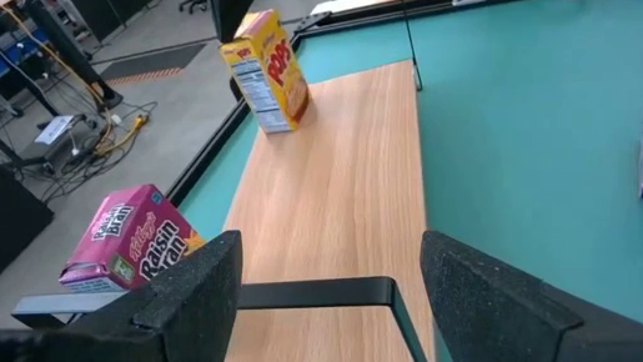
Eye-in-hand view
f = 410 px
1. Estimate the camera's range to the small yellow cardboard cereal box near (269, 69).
~434 mm
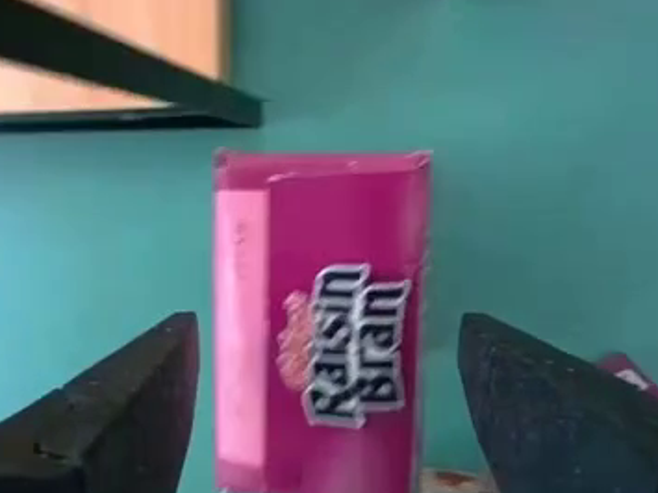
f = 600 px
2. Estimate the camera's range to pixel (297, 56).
~223 mm
